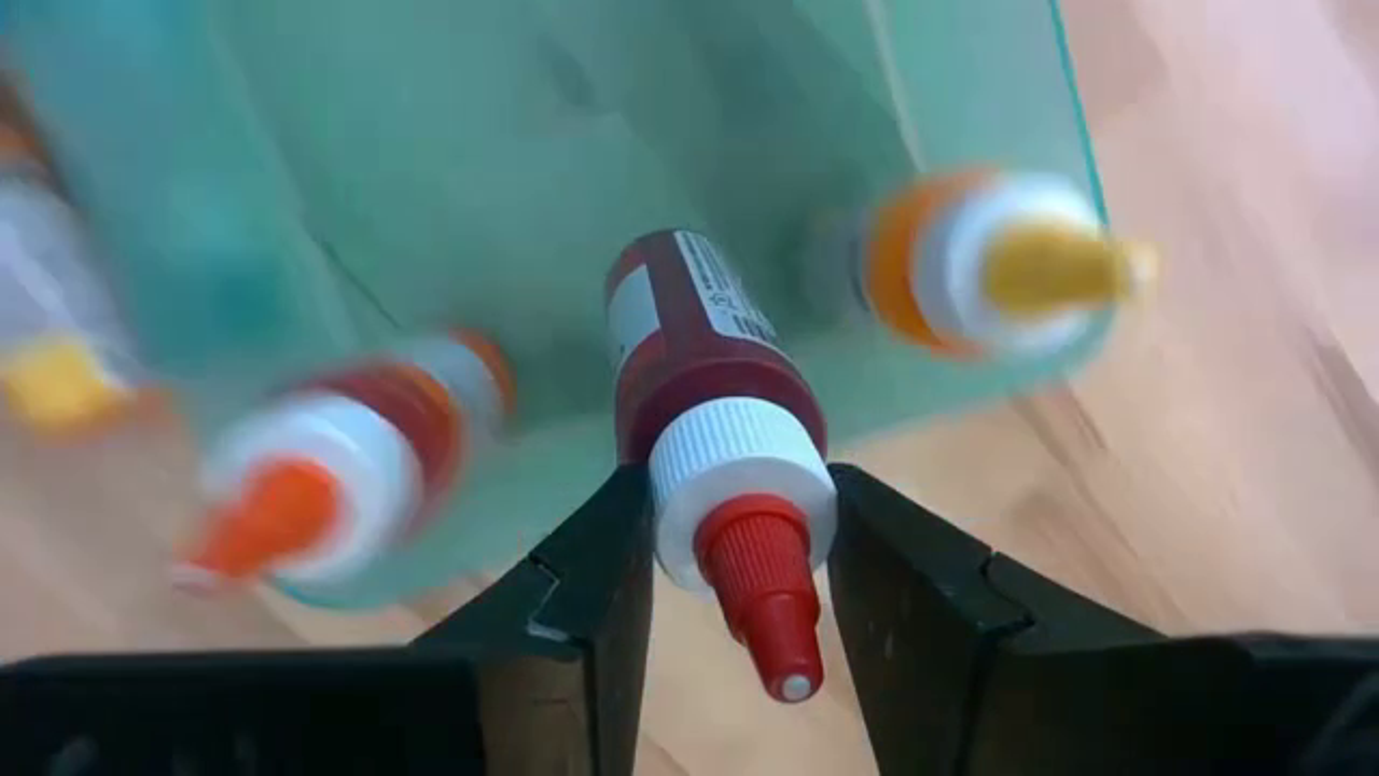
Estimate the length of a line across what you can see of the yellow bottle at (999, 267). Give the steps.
Actual size ≈ 3.0 cm
Edge pixels: (999, 173), (999, 354)
Size in pixels = 354 − 173 = 181 px
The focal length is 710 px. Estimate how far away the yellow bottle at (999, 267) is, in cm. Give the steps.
Distance from the camera = focal length × actual size / size in pixels = 710 × 3.0 / 181 = 11.8 cm
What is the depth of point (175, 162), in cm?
18.9
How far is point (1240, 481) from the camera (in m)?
0.222
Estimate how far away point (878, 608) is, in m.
0.089
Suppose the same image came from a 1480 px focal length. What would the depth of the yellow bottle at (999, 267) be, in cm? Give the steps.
Distance from the camera = focal length × actual size / size in pixels = 1480 × 3.0 / 181 = 24.5 cm
